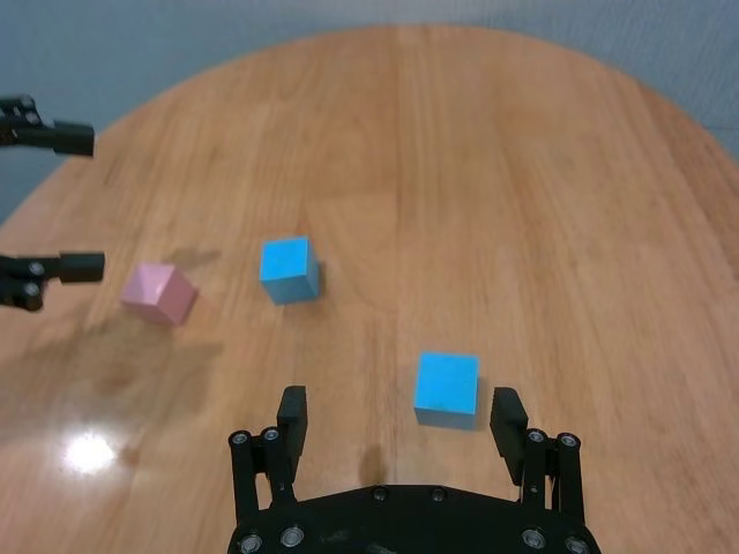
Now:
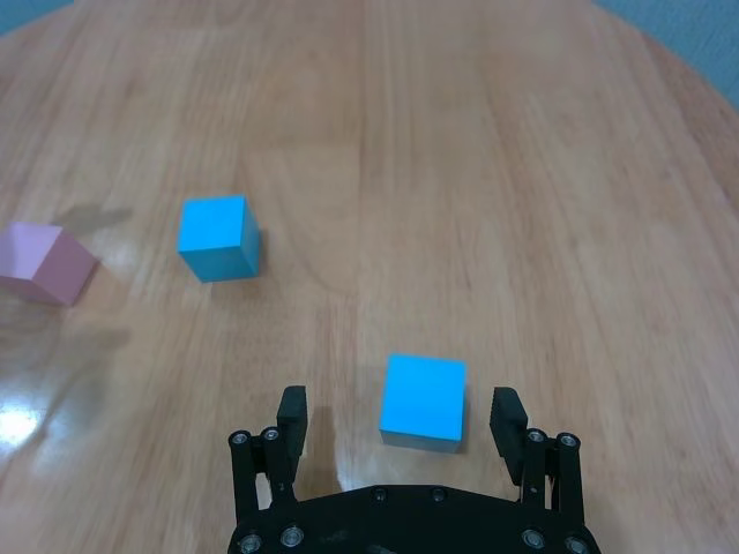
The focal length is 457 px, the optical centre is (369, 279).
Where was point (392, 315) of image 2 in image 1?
[424, 326]
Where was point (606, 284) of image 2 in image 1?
[601, 296]
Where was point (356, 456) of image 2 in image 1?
[398, 435]
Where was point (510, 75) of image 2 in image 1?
[521, 126]
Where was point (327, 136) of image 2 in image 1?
[370, 186]
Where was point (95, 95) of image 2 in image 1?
[187, 162]
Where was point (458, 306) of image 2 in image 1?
[478, 317]
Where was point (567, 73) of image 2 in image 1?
[570, 121]
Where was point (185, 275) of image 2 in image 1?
[262, 299]
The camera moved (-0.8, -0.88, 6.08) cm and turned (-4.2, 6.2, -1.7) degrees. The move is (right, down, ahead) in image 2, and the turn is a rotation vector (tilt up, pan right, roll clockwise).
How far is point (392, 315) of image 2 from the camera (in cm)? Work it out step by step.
Same point in image 1: (424, 326)
Lens distortion: small
With the camera's turn undone = (424, 326) rotated by (4.2, -6.2, 1.7) degrees = (373, 293)
Disparity in y = 293 - 315 = -22 px
Pixels from centre = 293 - 279 = 14 px
Depth = (focal length * move down - pixels from centre * move ahead) / disparity = (457 * (-0.88) - 14 * 6.08) / (-22) = (-402.16 - 85.12) / (-22) = -487.28 / (-22) = 22.1 cm
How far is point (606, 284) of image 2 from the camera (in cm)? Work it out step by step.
Same point in image 1: (601, 296)
Lens distortion: small
With the camera's turn undone = (601, 296) rotated by (4.2, -6.2, 1.7) degrees = (542, 268)
Disparity in x = 542 - 606 = -64 px
Pixels from centre = 542 - 369 = 173 px
Depth = (focal length * move right - pixels from centre * move ahead) / disparity = (457 * (-0.8) - 173 * 6.08) / (-64) = (-365.6 - 1051.84) / (-64) = -1417.44 / (-64) = 22.1 cm
